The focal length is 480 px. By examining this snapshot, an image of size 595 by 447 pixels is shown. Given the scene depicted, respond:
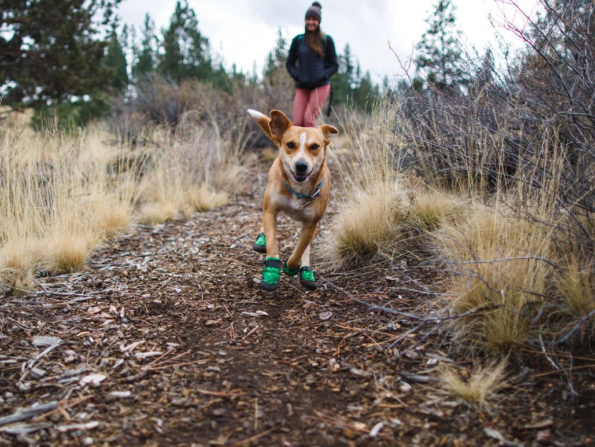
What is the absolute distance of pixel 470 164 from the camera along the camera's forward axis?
13.5ft

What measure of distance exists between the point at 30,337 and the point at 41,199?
2336mm

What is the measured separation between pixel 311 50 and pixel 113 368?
527cm

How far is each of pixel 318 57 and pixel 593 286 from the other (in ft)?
16.3

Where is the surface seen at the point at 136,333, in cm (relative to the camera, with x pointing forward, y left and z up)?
(285, 97, -66)

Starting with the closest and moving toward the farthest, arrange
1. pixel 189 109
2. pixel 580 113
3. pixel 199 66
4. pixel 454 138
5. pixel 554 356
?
pixel 554 356 → pixel 580 113 → pixel 454 138 → pixel 189 109 → pixel 199 66

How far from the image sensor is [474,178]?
4.61 metres

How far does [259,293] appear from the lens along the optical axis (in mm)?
3578

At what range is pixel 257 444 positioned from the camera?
1927mm

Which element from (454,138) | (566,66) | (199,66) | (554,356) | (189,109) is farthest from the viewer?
(199,66)

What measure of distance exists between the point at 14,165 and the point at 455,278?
12.9 ft

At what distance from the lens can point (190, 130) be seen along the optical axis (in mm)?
9584

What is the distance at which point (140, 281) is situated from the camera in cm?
372

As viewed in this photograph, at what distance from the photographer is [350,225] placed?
163 inches

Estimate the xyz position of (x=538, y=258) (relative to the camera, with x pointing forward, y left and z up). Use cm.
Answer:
(266, -126, -18)

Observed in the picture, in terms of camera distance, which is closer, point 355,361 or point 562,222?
point 355,361

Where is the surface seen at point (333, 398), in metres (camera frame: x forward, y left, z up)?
(2.26, -0.16, -0.80)

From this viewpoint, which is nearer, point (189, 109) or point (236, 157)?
point (236, 157)

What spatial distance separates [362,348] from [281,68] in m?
11.8

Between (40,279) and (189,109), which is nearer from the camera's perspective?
(40,279)

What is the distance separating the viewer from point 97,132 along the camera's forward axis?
11336mm

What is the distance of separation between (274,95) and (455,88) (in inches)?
291

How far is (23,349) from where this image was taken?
258 cm
